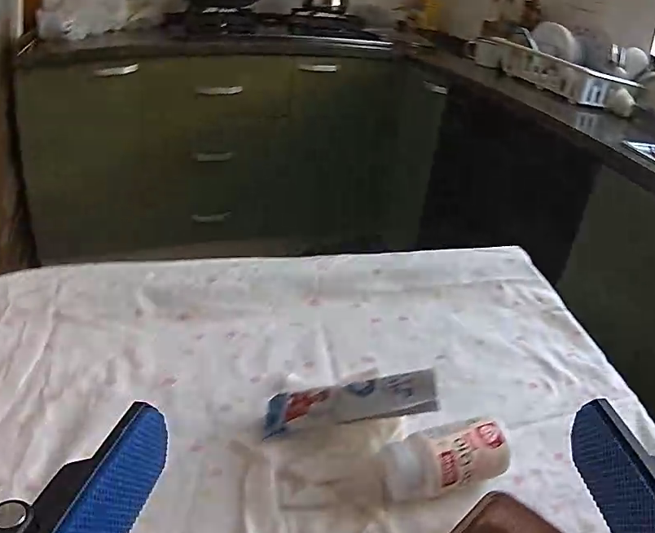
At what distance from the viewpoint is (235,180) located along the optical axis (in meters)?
1.625

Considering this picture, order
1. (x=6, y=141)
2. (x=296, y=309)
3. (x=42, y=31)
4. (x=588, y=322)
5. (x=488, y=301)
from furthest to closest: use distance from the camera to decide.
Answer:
(x=42, y=31) → (x=6, y=141) → (x=588, y=322) → (x=488, y=301) → (x=296, y=309)

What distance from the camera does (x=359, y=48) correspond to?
1.530 meters

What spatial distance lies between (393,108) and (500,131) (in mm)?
545

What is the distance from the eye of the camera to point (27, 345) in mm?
382

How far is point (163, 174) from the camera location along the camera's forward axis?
1.523 metres

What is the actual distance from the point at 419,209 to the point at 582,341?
1.215 metres

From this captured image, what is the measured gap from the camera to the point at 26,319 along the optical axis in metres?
0.393

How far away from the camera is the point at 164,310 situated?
0.442 metres

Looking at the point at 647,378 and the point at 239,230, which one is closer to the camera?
the point at 647,378

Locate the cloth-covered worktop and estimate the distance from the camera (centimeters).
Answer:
[107, 338], 40.8 centimeters

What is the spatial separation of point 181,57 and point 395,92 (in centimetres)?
73.5

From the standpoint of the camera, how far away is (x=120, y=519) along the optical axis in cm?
8.6

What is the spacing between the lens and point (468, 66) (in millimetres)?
1511

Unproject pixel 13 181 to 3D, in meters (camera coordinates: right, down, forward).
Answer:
(-0.955, -0.257, 1.290)

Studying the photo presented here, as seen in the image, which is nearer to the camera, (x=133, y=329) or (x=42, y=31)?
(x=133, y=329)

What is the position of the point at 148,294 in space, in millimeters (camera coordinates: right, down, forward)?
(-165, 25, 442)

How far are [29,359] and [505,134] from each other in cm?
118.9
